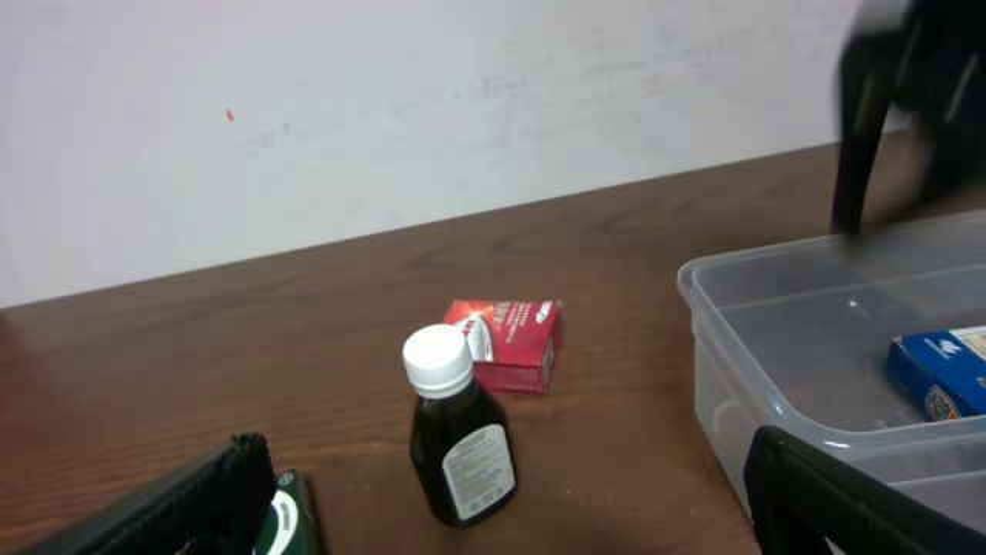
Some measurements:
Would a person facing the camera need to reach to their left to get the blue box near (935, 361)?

yes

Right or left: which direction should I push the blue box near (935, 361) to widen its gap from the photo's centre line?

right

